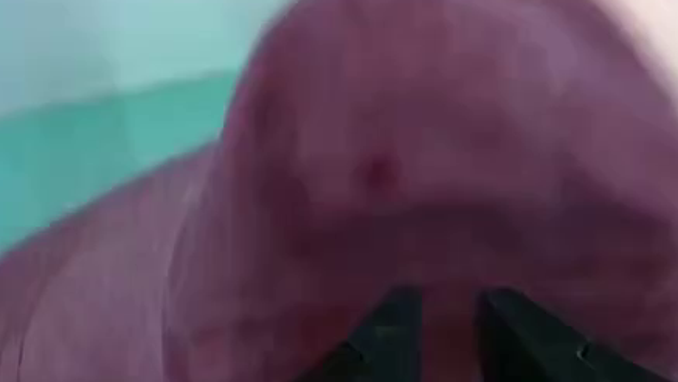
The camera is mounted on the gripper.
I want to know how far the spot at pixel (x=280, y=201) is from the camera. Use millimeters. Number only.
121
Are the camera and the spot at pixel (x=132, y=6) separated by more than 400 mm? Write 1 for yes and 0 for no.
0
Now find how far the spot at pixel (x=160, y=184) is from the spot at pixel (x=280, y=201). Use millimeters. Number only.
67
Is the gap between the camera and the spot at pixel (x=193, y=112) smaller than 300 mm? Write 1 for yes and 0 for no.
1
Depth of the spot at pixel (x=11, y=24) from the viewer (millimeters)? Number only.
201
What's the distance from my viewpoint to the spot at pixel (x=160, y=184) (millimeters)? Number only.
172
